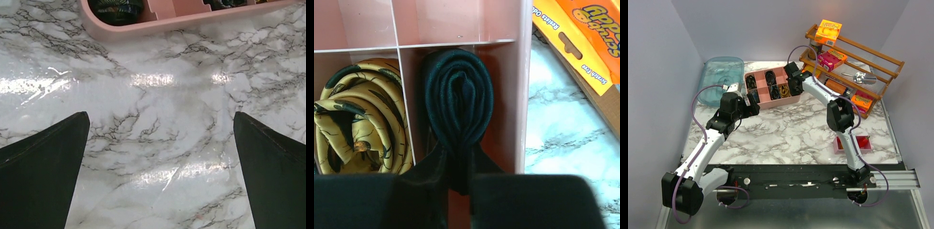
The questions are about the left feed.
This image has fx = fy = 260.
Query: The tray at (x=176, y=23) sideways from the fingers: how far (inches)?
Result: Right 0.4 inches
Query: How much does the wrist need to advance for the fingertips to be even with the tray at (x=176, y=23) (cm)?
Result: 11.9 centimetres
